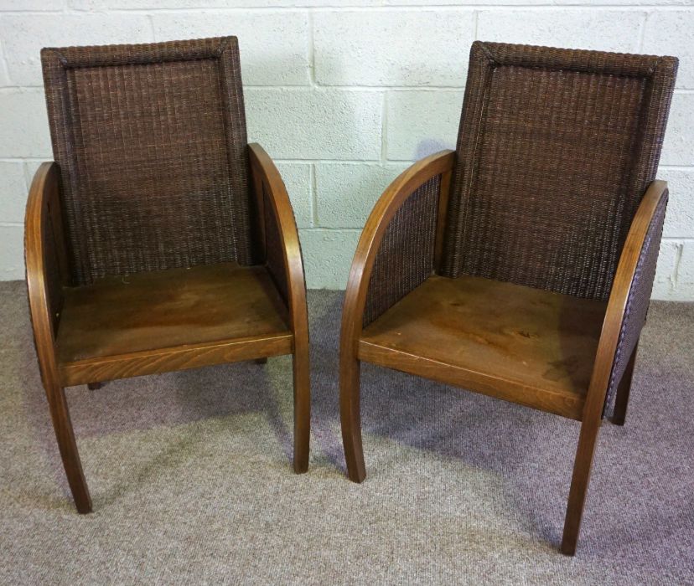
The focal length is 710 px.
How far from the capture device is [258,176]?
1.54 m

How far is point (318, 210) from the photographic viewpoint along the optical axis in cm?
220

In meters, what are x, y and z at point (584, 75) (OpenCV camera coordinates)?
(0.48, -0.44, 1.43)

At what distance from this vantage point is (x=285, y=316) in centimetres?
140

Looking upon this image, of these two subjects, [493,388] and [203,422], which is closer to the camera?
[493,388]

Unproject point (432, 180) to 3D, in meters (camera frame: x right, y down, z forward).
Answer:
(0.18, -0.24, 1.51)

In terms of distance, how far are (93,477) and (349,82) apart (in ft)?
4.05

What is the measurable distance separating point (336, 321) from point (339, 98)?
2.12 feet

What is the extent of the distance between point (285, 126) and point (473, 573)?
134 centimetres

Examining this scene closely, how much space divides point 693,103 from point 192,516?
65.9 inches

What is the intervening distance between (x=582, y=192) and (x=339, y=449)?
29.8 inches

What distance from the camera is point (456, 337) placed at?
4.41 ft

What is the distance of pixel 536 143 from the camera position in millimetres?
1496

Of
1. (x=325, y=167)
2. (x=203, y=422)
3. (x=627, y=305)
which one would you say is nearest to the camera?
(x=627, y=305)

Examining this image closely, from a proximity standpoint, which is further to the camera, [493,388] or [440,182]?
[440,182]

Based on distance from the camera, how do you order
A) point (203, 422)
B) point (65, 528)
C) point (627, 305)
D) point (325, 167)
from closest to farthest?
1. point (627, 305)
2. point (65, 528)
3. point (203, 422)
4. point (325, 167)

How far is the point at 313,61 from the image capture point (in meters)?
2.00

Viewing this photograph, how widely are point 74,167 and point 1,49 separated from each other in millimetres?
743

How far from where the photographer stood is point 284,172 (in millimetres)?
2152

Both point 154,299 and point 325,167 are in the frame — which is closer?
point 154,299

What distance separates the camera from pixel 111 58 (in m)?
1.53

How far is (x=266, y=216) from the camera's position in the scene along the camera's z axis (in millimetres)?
1542

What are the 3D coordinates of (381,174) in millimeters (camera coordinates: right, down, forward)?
(104, -354, 2129)
